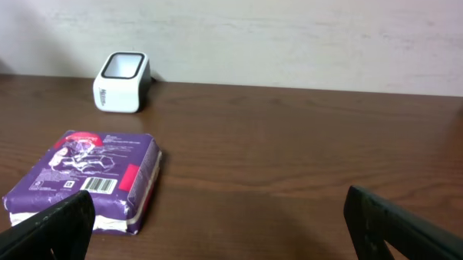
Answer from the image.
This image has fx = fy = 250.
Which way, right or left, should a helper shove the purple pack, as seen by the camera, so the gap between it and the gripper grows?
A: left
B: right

A: left

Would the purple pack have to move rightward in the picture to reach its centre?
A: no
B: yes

B: yes

